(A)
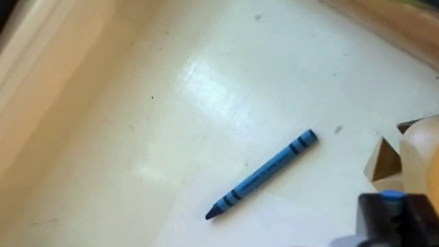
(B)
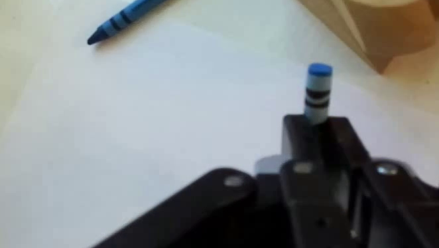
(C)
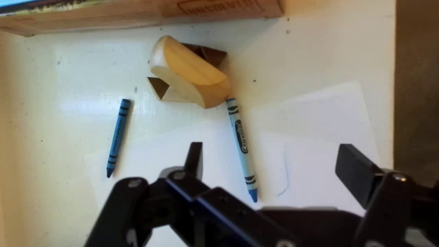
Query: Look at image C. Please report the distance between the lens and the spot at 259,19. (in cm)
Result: 20.3
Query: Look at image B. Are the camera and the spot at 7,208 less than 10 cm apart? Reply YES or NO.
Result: NO
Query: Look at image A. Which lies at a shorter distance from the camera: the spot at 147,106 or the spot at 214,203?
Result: spot at 214,203
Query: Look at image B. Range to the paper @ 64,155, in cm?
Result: 25.3
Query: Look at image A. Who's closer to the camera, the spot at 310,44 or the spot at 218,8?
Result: spot at 310,44
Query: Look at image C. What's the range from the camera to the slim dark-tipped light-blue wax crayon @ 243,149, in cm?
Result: 20.9
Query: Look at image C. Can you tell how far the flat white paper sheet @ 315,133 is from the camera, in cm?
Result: 19.6
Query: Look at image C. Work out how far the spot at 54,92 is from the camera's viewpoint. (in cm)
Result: 28.7
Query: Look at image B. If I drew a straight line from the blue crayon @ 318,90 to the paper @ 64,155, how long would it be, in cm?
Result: 15.2
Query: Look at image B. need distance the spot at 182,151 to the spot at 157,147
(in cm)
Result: 1.4
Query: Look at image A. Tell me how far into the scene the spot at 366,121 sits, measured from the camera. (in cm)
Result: 28.5
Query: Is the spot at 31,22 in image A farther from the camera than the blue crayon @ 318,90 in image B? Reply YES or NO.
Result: YES
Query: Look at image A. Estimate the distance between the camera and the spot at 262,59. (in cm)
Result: 34.2
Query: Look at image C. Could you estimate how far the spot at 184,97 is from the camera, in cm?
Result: 20.7
